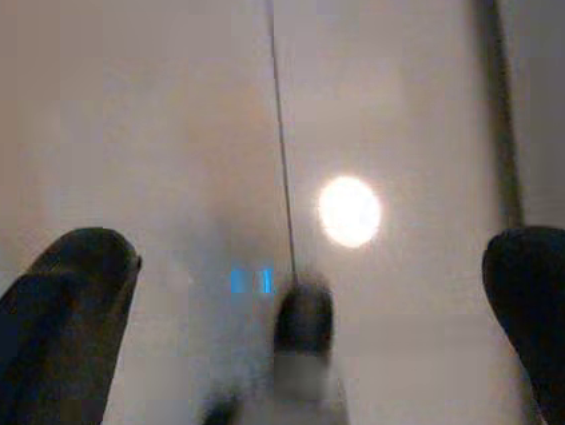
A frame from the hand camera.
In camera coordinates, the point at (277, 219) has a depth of 642 millimeters.
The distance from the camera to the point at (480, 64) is 628 millimeters.
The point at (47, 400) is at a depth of 66 millimeters.
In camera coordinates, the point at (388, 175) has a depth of 635 millimeters.
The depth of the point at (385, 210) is 634 millimeters.
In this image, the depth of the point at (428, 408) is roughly 619 millimeters.
